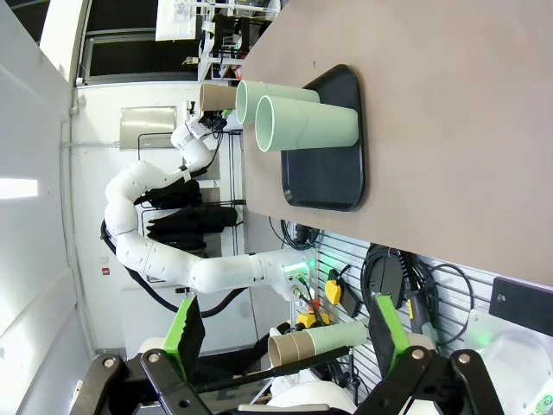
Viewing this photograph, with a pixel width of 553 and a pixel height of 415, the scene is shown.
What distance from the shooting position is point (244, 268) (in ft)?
3.179

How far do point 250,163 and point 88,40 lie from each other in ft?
14.075

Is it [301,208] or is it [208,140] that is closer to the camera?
[301,208]

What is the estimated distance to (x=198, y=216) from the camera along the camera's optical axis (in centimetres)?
388.1

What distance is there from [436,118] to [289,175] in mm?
478

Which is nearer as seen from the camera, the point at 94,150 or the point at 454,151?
the point at 454,151

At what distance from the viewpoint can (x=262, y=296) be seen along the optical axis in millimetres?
4100

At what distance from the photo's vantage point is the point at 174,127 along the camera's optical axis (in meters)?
3.877

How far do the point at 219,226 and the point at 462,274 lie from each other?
370.7 centimetres

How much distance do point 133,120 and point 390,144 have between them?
13.195ft

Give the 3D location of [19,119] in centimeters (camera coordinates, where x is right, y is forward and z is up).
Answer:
(-236.7, 204.0, 87.9)

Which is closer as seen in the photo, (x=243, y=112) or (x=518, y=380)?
(x=518, y=380)

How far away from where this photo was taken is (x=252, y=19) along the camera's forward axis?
270.7cm

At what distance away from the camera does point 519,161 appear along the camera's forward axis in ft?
0.795

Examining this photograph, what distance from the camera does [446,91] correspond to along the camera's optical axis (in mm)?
320

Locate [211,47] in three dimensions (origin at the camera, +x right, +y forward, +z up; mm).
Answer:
(-659, 2709, 1643)

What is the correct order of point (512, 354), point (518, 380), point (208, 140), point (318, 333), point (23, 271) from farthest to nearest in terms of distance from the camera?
point (23, 271) → point (208, 140) → point (318, 333) → point (512, 354) → point (518, 380)

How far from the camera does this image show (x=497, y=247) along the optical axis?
27.8 cm

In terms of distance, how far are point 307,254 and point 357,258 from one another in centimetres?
24.8

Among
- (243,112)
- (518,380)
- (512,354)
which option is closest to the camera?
(518,380)

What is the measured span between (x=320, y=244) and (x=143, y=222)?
3.475 m

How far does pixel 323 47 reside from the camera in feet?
1.875

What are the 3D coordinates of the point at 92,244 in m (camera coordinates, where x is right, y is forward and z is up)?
(-2.494, 3.659, -0.376)
